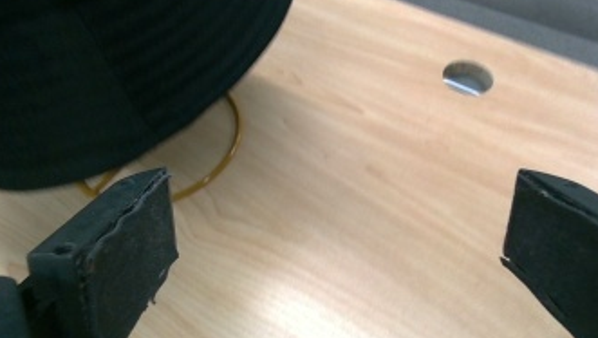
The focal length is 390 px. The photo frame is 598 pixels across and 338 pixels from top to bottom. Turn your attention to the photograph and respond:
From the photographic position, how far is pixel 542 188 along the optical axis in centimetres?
7.7

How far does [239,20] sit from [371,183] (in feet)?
0.564

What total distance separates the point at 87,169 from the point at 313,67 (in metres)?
0.276

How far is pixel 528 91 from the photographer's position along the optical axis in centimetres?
37.4

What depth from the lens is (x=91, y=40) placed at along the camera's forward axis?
15.9 cm

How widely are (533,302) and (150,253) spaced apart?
26.8 centimetres

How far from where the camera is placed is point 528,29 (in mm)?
1398

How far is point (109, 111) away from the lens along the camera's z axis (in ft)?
0.552

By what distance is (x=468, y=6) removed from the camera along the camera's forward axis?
1495 mm

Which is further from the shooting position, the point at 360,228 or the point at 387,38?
the point at 387,38

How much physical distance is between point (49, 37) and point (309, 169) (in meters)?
0.214

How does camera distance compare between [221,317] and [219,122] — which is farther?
[219,122]

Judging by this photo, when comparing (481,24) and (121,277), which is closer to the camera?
(121,277)

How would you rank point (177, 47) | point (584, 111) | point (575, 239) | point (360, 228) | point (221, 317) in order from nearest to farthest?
point (575, 239), point (177, 47), point (221, 317), point (360, 228), point (584, 111)

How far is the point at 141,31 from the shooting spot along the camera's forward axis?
174 millimetres

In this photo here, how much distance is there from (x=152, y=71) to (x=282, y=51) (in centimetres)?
26.4

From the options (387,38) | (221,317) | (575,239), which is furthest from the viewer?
(387,38)

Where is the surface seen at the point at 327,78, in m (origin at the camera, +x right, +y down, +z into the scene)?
(0.029, -0.091, 0.394)

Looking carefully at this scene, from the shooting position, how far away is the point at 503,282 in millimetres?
268

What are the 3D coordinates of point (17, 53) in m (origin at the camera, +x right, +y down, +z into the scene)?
(-0.109, -0.045, 0.152)

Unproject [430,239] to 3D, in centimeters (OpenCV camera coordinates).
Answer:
(9.7, 5.2, 28.9)

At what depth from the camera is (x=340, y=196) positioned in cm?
31.4

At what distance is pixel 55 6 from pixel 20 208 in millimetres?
234
